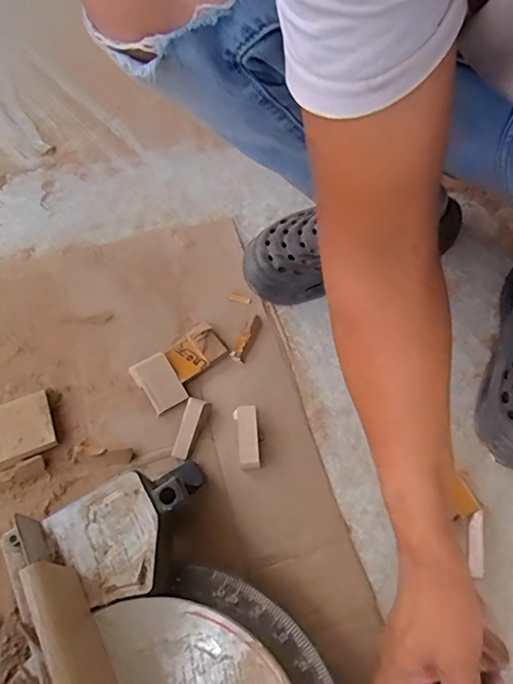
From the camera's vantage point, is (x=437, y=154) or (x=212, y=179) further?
(x=212, y=179)

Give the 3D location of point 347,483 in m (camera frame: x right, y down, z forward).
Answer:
(0.097, 0.151, 0.524)

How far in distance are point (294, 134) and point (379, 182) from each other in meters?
0.127

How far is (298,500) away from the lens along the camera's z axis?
1.677 ft

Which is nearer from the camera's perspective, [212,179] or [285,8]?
[285,8]

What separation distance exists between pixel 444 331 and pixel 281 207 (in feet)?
1.427

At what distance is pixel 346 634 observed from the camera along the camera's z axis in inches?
17.52

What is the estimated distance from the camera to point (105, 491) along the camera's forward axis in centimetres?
44.8

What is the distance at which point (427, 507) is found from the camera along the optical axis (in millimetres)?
360

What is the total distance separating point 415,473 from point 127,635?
260 millimetres

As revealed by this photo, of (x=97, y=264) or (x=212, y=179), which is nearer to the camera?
(x=97, y=264)

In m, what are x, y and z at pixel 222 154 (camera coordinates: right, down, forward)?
(-0.054, -0.299, 0.779)

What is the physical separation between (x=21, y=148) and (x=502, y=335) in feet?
2.517

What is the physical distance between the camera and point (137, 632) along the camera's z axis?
1.279 feet

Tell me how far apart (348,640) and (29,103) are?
900 millimetres

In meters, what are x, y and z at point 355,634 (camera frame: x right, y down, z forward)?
(0.090, 0.265, 0.445)

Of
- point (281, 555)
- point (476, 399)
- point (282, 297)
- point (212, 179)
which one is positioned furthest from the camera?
point (212, 179)

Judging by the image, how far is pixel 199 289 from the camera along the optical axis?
65.2cm

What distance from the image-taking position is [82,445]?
0.542 metres

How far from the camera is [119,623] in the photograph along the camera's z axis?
0.393 metres

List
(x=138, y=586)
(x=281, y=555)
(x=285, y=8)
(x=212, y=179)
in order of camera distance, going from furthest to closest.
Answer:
(x=212, y=179) → (x=281, y=555) → (x=138, y=586) → (x=285, y=8)

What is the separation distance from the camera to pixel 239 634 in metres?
0.385

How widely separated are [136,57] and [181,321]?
0.347 m
